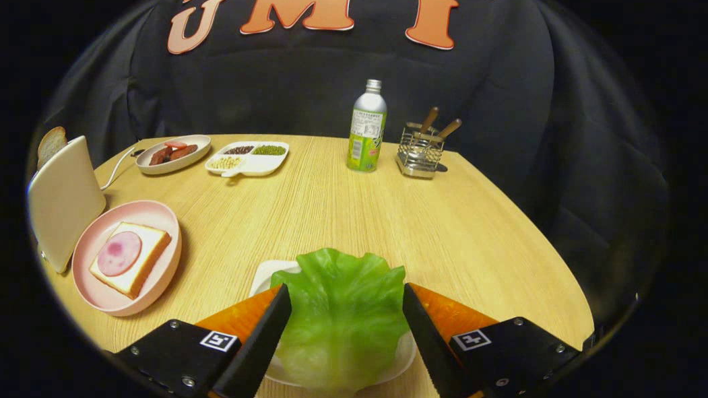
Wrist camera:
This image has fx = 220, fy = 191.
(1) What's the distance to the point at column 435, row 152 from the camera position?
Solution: 43.4 centimeters
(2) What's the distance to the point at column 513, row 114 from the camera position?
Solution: 57.8 centimeters
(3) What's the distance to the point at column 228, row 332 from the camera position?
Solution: 7.3 centimeters
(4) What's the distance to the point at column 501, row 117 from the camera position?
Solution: 60.3 centimeters
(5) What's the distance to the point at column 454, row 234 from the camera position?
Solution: 29.7 centimeters
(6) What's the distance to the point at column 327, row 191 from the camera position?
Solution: 38.1 centimeters
